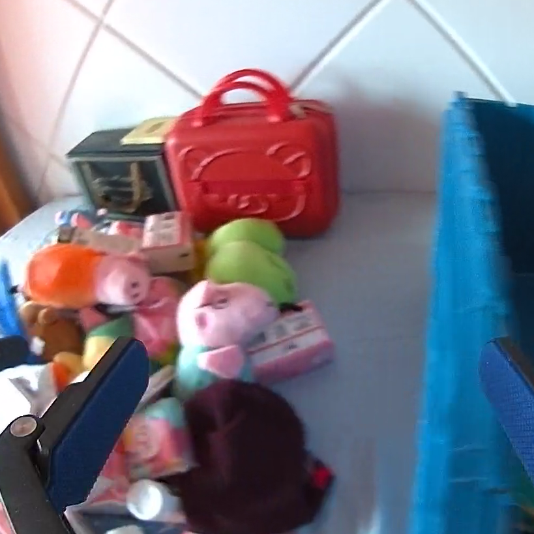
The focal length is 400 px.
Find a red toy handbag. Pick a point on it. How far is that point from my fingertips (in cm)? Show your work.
Where the fingertips would meet: at (319, 334), depth ≈ 12.9 cm
Red toy handbag: at (263, 158), depth ≈ 64.7 cm
Forward = object depth - fingertip depth = 64.7 - 12.9 = 51.8 cm
Right of the fingertips ≈ -8.7 cm
Down from the fingertips ≈ -14.2 cm
Total distance = √(forward² + right² + down²) = √(51.8² + (-8.7)² + (-14.2)²) = 54.4 cm
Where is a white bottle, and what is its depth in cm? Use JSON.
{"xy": [150, 502], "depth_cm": 31.1}
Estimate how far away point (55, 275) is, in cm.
45.9
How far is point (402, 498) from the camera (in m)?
0.373
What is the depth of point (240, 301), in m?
0.457
